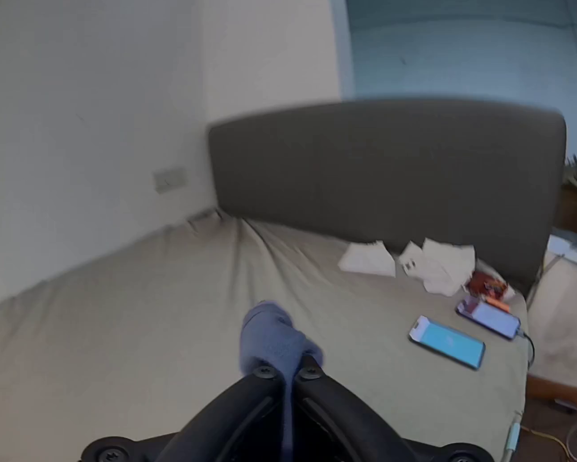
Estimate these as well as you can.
estimated depth of the spot at x=332, y=148 - 795 mm
the spot at x=400, y=55 depth value - 3400 mm
the spot at x=311, y=160 z distance from camera - 868 mm
sensor-to-spot at x=130, y=150 distance - 1030 mm
more distant of the spot at x=158, y=89 / the spot at x=319, y=273 - the spot at x=158, y=89
the spot at x=430, y=56 z distance from camera - 3080 mm
